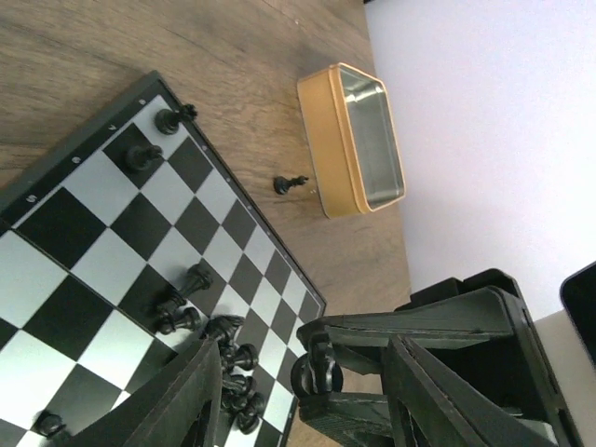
The picture puts point (184, 331) at a depth of 9 inches.
Point (308, 132) lies at roughly 18 inches from the camera.
Point (160, 345) lies at a distance from point (543, 18) of about 31 inches.
The estimated depth of point (340, 159) from the camera is 17 inches.
